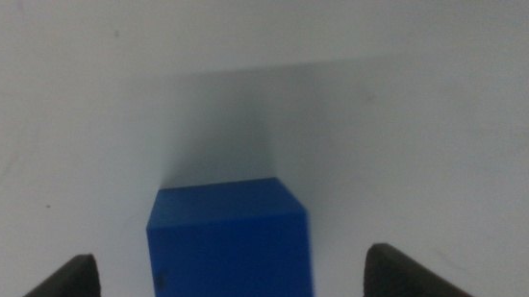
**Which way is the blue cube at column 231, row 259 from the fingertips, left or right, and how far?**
Left 0.2 cm.

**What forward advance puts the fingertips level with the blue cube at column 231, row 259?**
1.1 cm.

